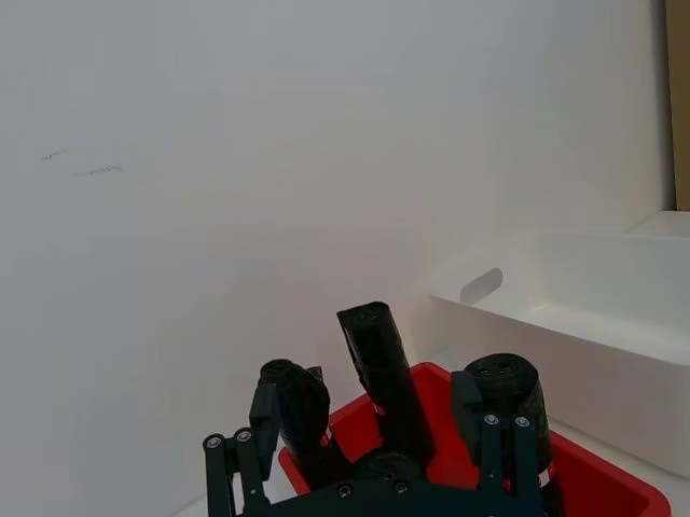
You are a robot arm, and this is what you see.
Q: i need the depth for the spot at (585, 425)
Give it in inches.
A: ~14.7 in
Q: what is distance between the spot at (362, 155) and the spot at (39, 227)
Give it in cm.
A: ~32.5 cm
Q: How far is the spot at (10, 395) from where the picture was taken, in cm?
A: ~36.7 cm
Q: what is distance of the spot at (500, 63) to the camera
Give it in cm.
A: ~57.0 cm
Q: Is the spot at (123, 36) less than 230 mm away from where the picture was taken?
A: no
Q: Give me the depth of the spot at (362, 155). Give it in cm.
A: ~49.4 cm
